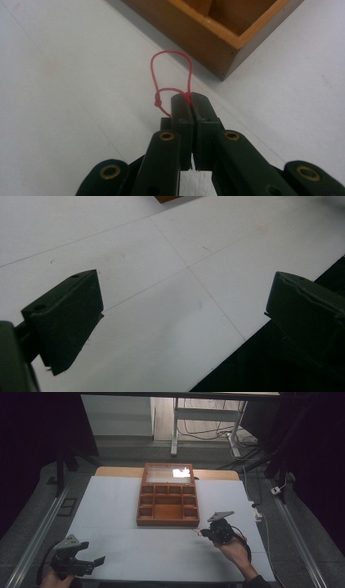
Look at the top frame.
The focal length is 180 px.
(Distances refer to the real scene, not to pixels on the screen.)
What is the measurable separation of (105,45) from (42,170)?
5.18 inches

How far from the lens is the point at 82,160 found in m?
0.151

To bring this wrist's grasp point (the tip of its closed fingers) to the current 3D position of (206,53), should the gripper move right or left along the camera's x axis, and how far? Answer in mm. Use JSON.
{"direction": "right", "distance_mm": 21}

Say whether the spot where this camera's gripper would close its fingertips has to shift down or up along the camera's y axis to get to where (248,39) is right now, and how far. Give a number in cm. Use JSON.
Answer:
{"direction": "up", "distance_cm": 4.7}

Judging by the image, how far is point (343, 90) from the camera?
0.519 ft

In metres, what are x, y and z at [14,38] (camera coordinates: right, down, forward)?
(-0.182, -0.069, 0.204)

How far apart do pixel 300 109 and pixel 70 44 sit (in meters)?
0.239

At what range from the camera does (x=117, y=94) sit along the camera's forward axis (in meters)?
0.170

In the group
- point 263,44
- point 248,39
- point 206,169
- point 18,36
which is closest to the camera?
point 206,169

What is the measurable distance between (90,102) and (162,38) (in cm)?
9.9

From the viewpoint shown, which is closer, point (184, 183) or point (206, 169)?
point (206, 169)

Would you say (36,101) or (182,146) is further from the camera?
(36,101)

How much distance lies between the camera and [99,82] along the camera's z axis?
17.6 centimetres

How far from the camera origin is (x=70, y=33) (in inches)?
7.90

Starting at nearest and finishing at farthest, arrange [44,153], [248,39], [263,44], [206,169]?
[206,169] → [248,39] → [44,153] → [263,44]

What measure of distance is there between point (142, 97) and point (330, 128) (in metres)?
0.164

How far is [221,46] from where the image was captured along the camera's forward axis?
0.130 meters

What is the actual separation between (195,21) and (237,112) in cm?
8.4

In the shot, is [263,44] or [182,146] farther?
[263,44]

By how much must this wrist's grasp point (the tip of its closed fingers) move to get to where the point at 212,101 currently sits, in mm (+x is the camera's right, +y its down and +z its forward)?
(27, -4, 49)

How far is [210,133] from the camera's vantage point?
0.076 m

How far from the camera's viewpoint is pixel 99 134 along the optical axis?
6.20 inches

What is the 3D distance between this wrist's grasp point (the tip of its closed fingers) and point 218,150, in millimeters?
48

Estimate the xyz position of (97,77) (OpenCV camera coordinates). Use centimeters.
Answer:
(-7.5, -2.0, 17.8)

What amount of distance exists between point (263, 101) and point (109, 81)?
146mm

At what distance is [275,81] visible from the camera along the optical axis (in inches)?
6.46

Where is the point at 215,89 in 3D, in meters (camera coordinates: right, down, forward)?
(0.041, -0.008, 0.165)
